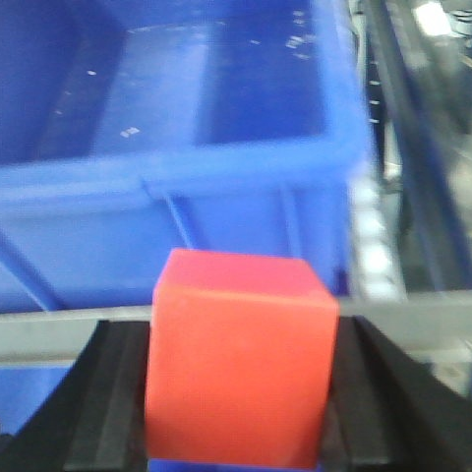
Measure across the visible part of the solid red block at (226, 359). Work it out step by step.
Real size ≈ 3.3 cm
Edge pixels: (148, 354), (332, 368)
Size in the image = sqrt((332 - 148)^2 + (368 - 354)^2) = 185 px
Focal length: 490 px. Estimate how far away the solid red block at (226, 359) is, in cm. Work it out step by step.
Distance from the camera = focal length * real size / size in the image = 490 * 3.3 / 185 = 8.7 cm
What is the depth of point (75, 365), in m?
0.093
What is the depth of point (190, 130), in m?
0.543
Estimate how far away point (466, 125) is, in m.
0.424
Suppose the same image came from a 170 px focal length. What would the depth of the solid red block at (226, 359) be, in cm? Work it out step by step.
Distance from the camera = focal length * real size / size in the image = 170 * 3.3 / 185 = 3.0 cm
